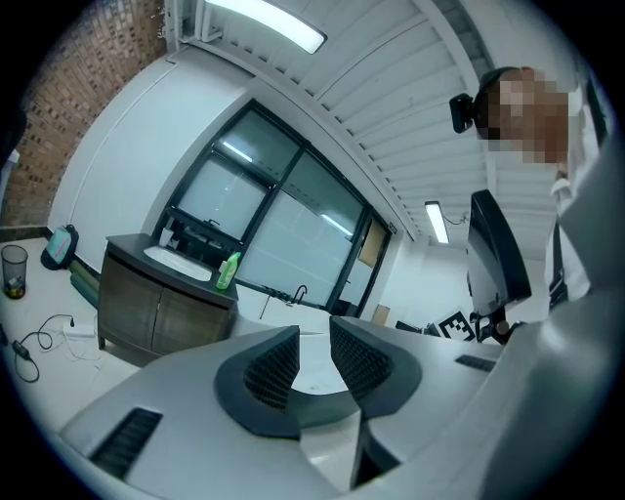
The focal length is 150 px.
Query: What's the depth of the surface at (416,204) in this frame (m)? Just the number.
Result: 2.3
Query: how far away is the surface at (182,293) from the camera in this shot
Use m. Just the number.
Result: 0.6
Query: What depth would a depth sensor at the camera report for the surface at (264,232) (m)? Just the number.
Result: 1.7
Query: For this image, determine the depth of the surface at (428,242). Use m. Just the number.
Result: 3.0
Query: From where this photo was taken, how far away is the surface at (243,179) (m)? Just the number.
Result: 1.5
